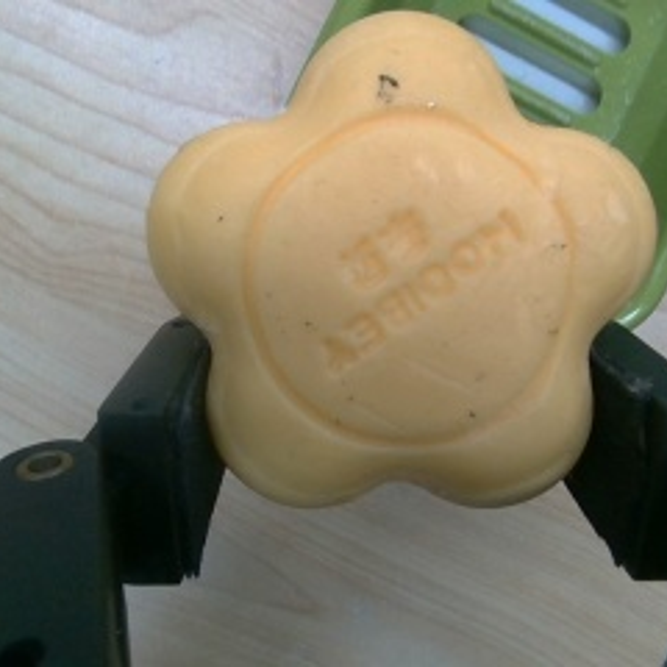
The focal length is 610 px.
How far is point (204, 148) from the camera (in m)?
0.075
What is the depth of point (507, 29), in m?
0.165
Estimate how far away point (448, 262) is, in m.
0.069
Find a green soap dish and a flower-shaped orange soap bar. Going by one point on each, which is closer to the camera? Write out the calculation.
Green soap dish: pixel (640, 73), depth ≈ 16.3 cm
Flower-shaped orange soap bar: pixel (404, 237), depth ≈ 6.8 cm
Depths: 6.8 < 16.3
Answer: flower-shaped orange soap bar
